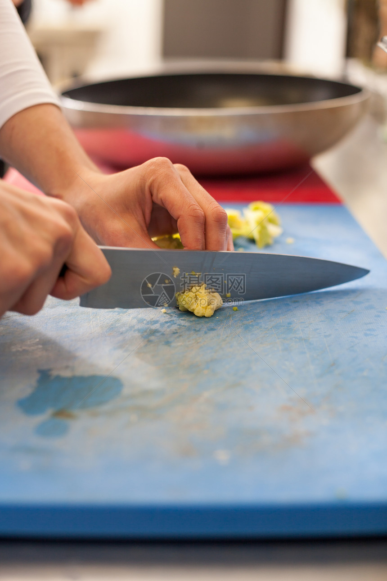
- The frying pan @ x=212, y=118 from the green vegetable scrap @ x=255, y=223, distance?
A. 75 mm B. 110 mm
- B. 110 mm
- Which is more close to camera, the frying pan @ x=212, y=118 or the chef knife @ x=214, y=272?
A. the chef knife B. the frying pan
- A. the chef knife
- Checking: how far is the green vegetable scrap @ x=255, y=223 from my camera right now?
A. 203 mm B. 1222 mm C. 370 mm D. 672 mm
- D. 672 mm
